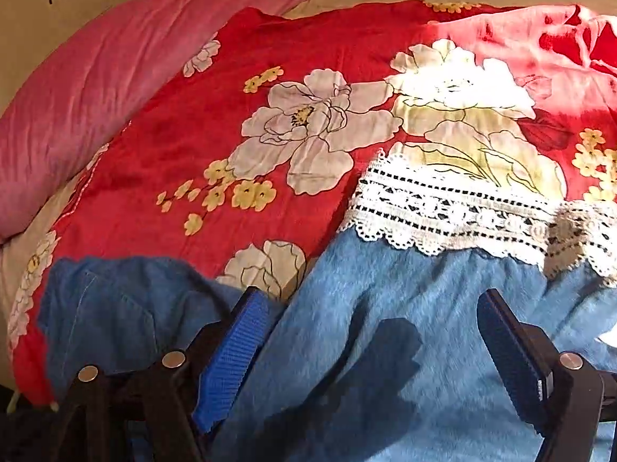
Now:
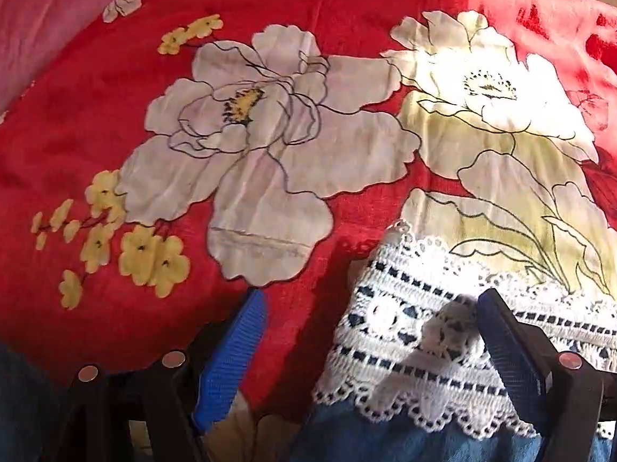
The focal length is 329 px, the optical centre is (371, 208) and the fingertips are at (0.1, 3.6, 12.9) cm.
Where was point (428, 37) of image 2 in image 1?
[414, 62]
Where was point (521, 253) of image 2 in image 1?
[464, 169]
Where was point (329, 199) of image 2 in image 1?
[350, 151]
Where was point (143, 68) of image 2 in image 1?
[233, 102]
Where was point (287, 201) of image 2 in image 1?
[329, 156]
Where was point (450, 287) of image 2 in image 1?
[411, 177]
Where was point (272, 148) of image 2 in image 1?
[321, 135]
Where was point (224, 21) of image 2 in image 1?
[284, 69]
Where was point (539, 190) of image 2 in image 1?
[478, 136]
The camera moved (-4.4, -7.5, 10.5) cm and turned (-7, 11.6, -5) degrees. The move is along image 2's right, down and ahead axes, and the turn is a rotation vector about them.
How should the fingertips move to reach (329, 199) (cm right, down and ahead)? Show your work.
Match in image 1: (350, 151)
Lens distortion: small
Without the rotation = (350, 151) rotated by (7, -11.6, 5) degrees = (287, 101)
Disparity in y = 101 - 199 = -98 px
Pixels from centre = 101 - 208 = -107 px
Depth = (focal length · move down - pixels from centre · move ahead) / disparity = (329 · (-7.5) - (-107) · 10.5) / (-98) = (-2467.5 - (-1123.5)) / (-98) = -1344 / (-98) = 13.7 cm
Right of the camera = (x - centre x) · depth / focal length = (329 - 371) · 13.7 / 329 = -1.7 cm
Down from the camera = (y - centre y) · depth / focal length = (199 - 208) · 13.7 / 329 = -0.4 cm
Offset = (right, down, depth) - fingertips = (-1.7, -0.4, 13.7) - (0.1, 3.6, 12.9) = (-1.8, -4.0, 0.8) cm
Between the fingers? no
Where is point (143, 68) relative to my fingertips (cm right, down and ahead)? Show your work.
Match in image 1: (233, 102)
Lens distortion: too large to triangulate
Estimated depth ≈ 17.5 cm
Right of the camera ≈ -16.1 cm
Down from the camera ≈ -9.9 cm
Offset = (right, down, depth) - fingertips = (-16.1, -9.9, 17.5) - (0.1, 3.6, 12.9) = (-16.2, -13.5, 4.6) cm
Between the fingers? no
